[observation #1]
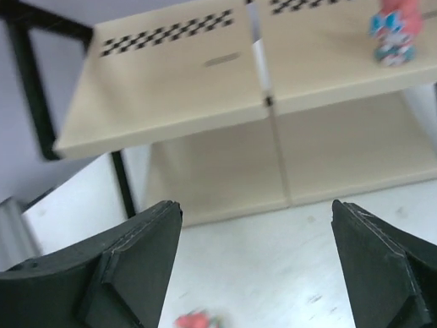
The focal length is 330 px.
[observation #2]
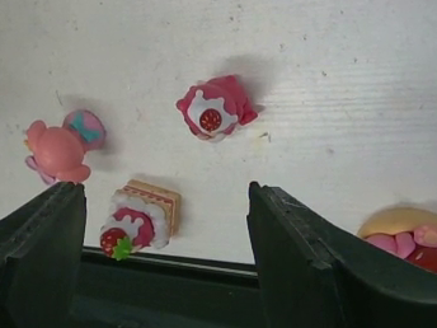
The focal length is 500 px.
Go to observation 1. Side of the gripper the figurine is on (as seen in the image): right
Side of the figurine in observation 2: left.
